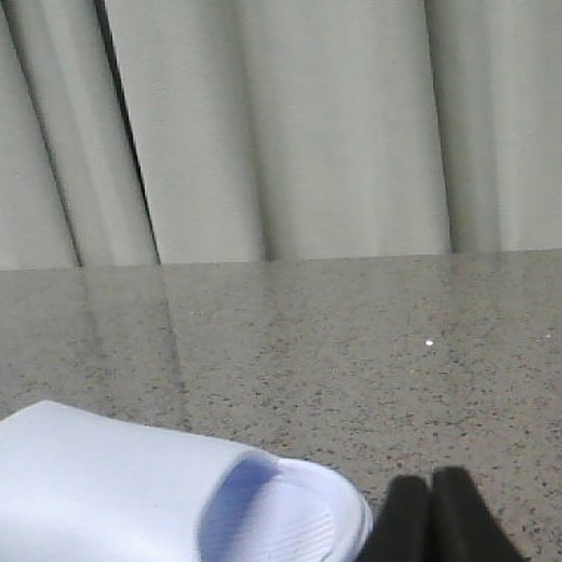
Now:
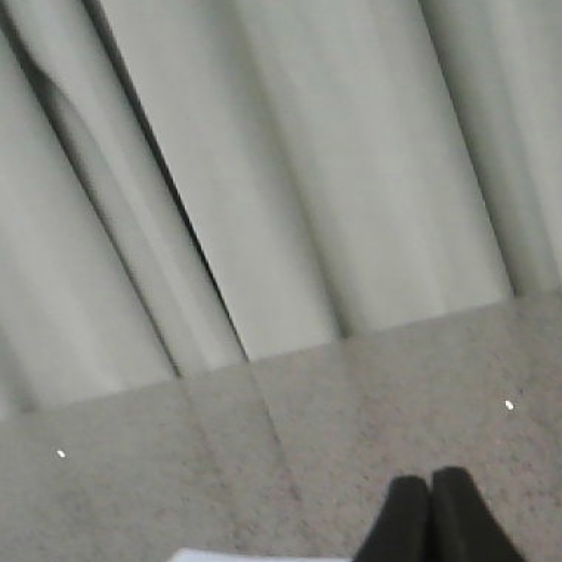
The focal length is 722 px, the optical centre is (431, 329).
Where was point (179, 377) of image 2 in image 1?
[81, 267]
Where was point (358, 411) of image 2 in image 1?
[270, 326]
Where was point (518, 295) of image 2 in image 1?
[456, 251]
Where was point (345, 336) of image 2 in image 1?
[270, 258]
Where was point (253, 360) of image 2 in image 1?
[166, 263]
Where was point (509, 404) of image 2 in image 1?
[429, 342]
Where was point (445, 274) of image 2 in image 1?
[387, 215]
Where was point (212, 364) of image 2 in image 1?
[120, 260]
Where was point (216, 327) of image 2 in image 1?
[133, 222]
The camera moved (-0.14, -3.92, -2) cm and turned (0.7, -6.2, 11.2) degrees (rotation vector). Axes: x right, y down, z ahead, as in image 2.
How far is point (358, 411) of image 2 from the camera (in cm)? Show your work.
Match in image 1: (270, 326)
Lens distortion: small
With the camera's turn undone = (270, 326) rotated by (-0.7, 6.2, -11.2) degrees = (353, 358)
Parallax in y = 358 - 411 = -53 px
Pixels from centre = 358 - 329 = 29 px
Depth = (focal length * move down - pixels from centre * move ahead) / parallax = (722 * (-3.92) - 29 * (-2)) / (-53) = (-2830.24 - (-58)) / (-53) = -2772.24 / (-53) = 52.3 cm
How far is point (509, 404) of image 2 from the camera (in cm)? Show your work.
Match in image 1: (429, 342)
Lens distortion: small
With the camera's turn undone = (429, 342) rotated by (-0.7, 6.2, -11.2) degrees = (510, 343)
Parallax in y = 343 - 404 = -61 px
Pixels from centre = 343 - 329 = 14 px
Depth = (focal length * move down - pixels from centre * move ahead) / parallax = (722 * (-3.92) - 14 * (-2)) / (-61) = (-2830.24 - (-28)) / (-61) = -2802.24 / (-61) = 45.9 cm
